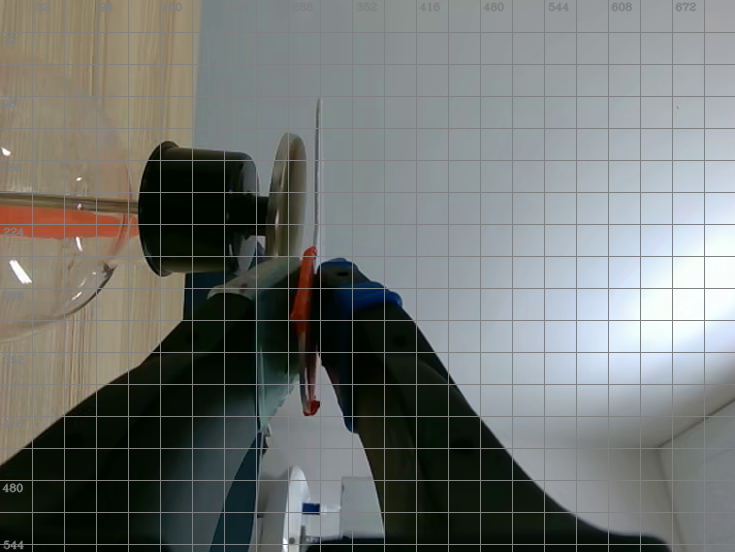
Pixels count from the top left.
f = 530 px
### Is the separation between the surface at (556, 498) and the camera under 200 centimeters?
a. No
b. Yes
a

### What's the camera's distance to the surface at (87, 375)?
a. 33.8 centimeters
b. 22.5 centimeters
a

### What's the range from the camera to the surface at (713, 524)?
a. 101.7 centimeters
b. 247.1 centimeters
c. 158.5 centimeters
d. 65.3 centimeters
b

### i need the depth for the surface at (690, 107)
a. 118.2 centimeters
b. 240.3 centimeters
a

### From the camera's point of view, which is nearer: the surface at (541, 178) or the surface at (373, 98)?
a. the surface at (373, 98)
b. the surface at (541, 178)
a

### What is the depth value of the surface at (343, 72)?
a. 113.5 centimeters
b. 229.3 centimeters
a

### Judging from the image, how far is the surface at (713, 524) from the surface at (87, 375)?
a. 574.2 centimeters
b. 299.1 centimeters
b

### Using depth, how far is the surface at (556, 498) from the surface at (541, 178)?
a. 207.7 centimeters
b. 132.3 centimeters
a

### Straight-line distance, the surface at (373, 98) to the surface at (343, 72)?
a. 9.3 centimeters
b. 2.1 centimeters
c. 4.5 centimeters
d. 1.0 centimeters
a

